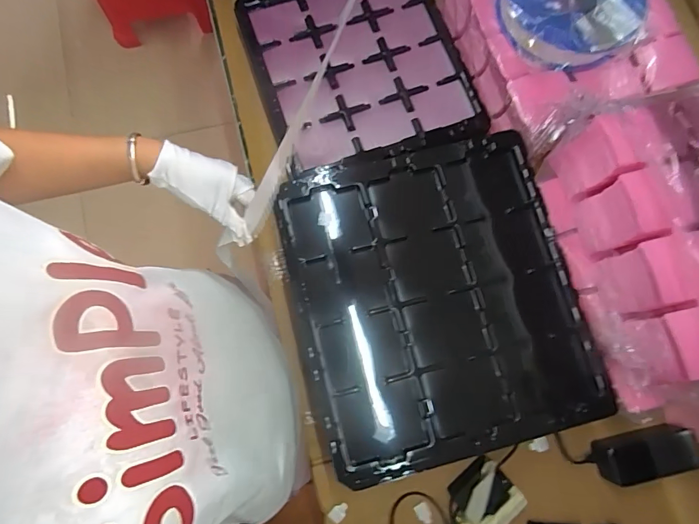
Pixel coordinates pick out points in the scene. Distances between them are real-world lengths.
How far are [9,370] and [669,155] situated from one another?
615mm

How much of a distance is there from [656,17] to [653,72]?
96 millimetres

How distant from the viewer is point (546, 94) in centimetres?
59.9

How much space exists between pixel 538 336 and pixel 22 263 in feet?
1.64

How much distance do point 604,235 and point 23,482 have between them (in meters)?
0.59

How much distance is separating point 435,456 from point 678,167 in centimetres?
42.7

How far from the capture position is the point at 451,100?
680 millimetres

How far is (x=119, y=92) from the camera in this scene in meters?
1.86

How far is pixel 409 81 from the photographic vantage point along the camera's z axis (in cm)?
68.8

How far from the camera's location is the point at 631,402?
52.4 centimetres

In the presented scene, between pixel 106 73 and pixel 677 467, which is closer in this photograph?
pixel 677 467

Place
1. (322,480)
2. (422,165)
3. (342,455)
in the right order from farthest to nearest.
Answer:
(322,480), (422,165), (342,455)

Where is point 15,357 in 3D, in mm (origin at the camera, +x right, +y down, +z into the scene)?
(-162, 46, 201)

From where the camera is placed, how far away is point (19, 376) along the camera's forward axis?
7.85 inches

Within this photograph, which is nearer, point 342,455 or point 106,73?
point 342,455

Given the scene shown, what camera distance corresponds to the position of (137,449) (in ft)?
0.75

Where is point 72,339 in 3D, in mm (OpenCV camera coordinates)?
(-150, 42, 224)

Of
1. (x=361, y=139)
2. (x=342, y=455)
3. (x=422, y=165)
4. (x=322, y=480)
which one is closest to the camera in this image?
(x=342, y=455)

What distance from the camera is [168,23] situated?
4.993ft

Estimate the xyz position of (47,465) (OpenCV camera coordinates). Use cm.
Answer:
(-14.2, 9.5, 19.4)

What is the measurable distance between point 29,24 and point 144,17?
2.629ft

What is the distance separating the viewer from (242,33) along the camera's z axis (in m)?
0.71

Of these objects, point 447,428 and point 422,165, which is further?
point 422,165
